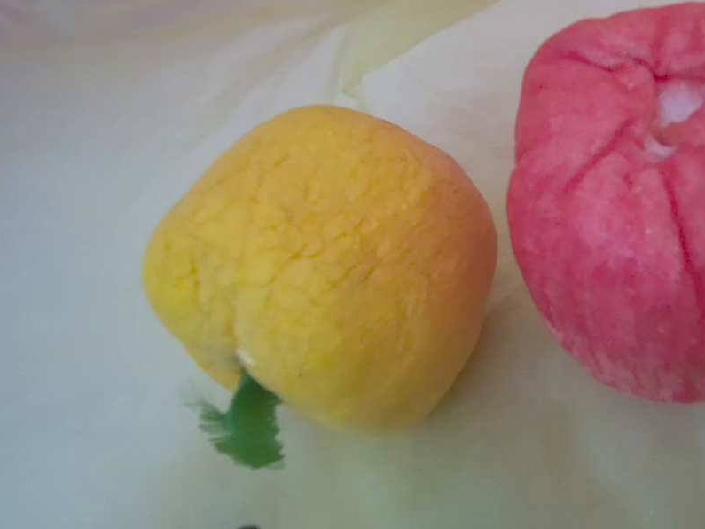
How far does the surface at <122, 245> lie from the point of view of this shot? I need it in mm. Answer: roughly 239 mm
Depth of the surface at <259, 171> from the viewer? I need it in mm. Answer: roughly 122 mm
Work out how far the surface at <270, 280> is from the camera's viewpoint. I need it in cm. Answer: roughly 11.1 cm
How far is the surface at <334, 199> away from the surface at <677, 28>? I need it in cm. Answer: roughly 7.1 cm
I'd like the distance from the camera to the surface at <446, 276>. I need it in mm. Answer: roughly 116 mm
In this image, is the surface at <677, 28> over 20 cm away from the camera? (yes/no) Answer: no
